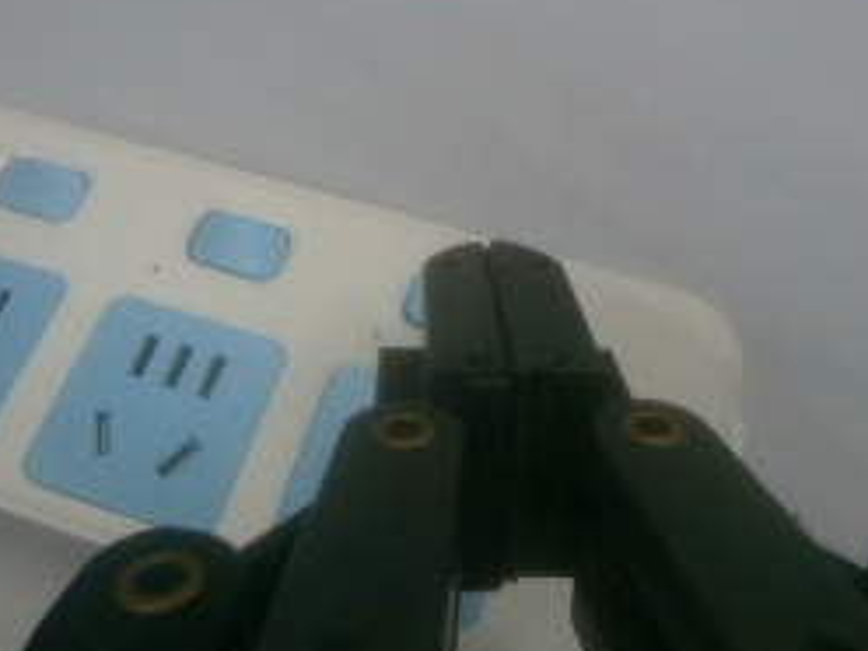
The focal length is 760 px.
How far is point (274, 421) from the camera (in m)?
0.125
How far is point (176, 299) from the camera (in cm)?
13.6
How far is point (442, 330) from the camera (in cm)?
8.7
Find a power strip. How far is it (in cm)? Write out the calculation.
Pixel: (89, 316)
Edges: (49, 524), (149, 149)
Size in pixels = sqrt((149 - 49)^2 + (524 - 149)^2) = 388 px
Physical size ≈ 7.1 cm
Depth = focal length * physical size / size in pixels = 760 * 7.1 / 388 = 13.9 cm
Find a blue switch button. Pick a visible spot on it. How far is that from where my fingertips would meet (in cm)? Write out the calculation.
Where the fingertips would meet: pixel (479, 299), depth ≈ 11.2 cm
Blue switch button: pixel (243, 246), depth ≈ 14.1 cm
Forward = object depth - fingertip depth = 14.1 - 11.2 = 2.9 cm
Right of the fingertips ≈ -4.1 cm
Down from the fingertips ≈ -0.8 cm
Total distance = sqrt(forward^2 + right^2 + down^2) = sqrt(2.9^2 + (-4.1)^2 + (-0.8)^2) = 5.1 cm
